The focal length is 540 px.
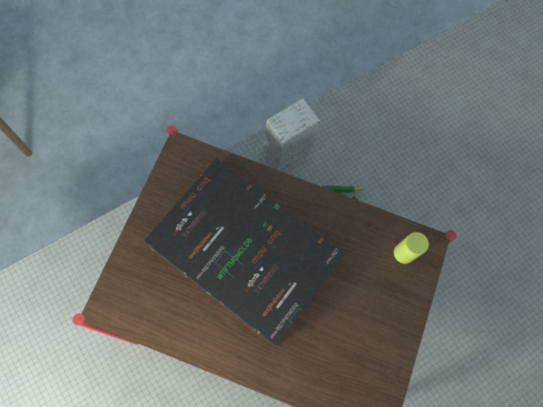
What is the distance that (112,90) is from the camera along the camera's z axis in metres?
2.156

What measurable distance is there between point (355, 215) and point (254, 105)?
1.437 meters

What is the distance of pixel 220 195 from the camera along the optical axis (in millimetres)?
778

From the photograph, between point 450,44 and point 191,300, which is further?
point 450,44

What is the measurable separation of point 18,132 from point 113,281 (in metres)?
1.570

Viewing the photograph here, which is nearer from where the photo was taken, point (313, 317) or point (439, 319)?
point (313, 317)

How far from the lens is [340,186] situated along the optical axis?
4.179 ft

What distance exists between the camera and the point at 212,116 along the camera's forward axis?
214.4 centimetres

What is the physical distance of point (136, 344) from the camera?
114.1 cm

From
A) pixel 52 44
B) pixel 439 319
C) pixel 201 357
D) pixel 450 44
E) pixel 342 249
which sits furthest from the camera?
pixel 52 44

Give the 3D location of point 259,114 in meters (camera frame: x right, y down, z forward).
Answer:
(-0.047, -0.356, 2.159)

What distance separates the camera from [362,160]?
1.314 meters

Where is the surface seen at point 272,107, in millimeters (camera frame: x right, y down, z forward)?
(5, -384, 2171)

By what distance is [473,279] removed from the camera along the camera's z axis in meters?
1.237

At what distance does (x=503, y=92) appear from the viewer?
4.573ft

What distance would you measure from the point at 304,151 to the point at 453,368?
1.928 feet

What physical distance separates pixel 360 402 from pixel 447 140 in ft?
2.669
